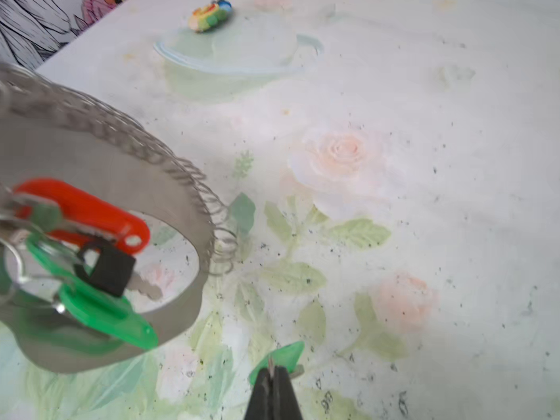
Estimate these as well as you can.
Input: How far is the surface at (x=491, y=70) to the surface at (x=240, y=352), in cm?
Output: about 38.5 centimetres
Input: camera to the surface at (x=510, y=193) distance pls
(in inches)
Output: about 9.6 inches
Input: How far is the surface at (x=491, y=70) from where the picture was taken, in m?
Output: about 0.318 metres
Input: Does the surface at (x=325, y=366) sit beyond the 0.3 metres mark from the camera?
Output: no
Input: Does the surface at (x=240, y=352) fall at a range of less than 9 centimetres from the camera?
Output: no
